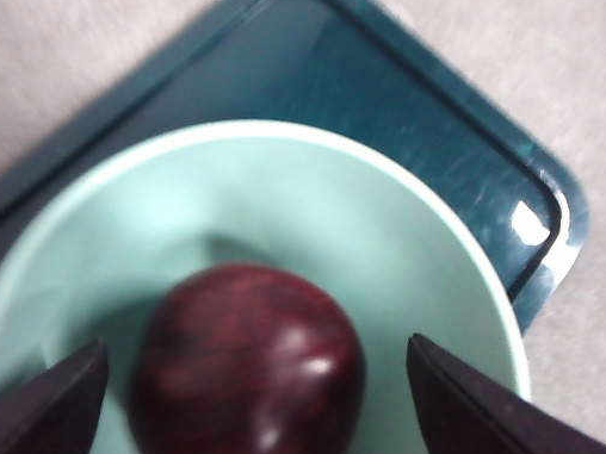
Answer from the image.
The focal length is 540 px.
> from the fingertips, is the plum seen at (245,384) under 3 cm away
1: Yes
2: No
1: Yes
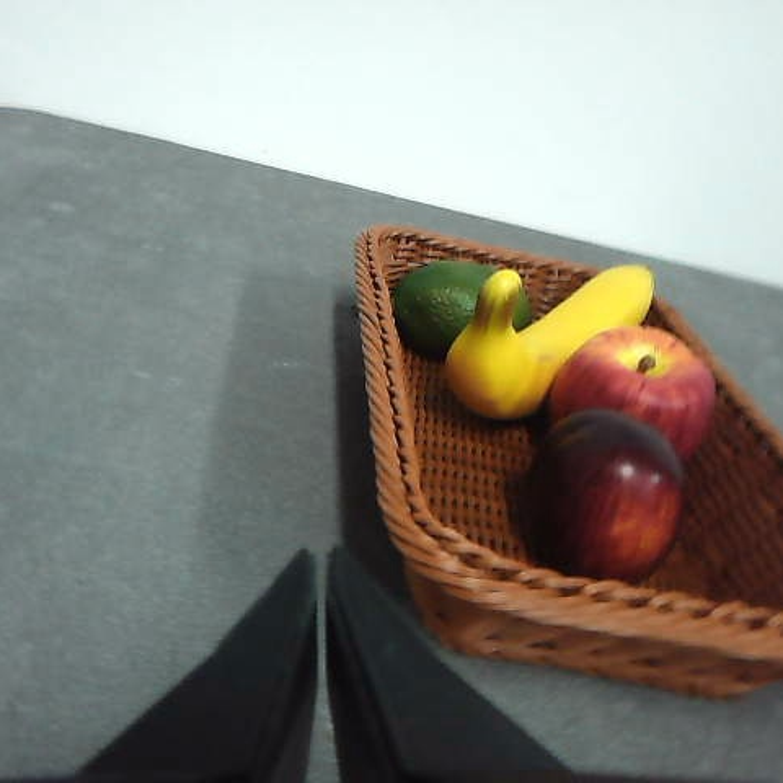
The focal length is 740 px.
> from the fingertips, is the red apple seen at (633,380) under 16 cm away
1: Yes
2: No
2: No
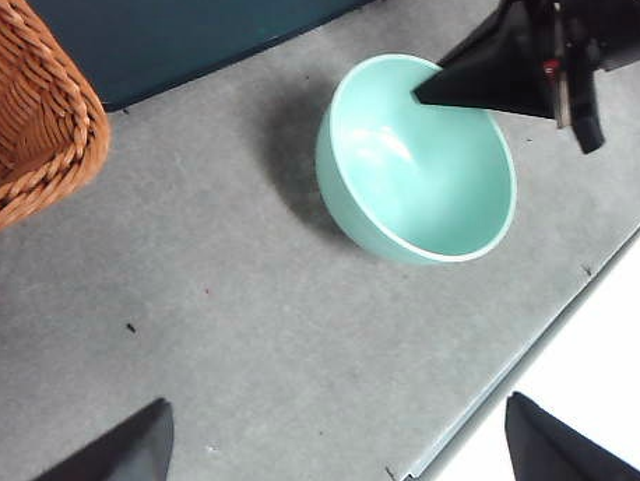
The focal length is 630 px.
> from the fingertips, is the bowl seen at (422,182) under 50 cm away
1: No
2: Yes
2: Yes
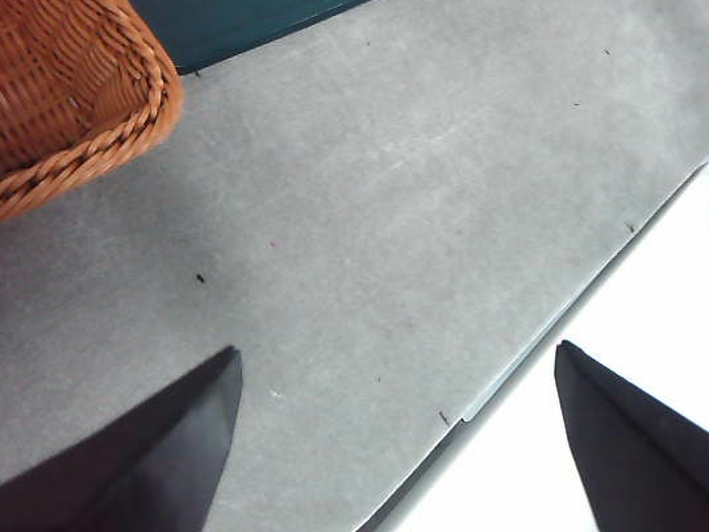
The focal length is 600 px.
> from the fingertips, is the wicker basket seen at (62,84) under 20 cm away
1: Yes
2: No
2: No
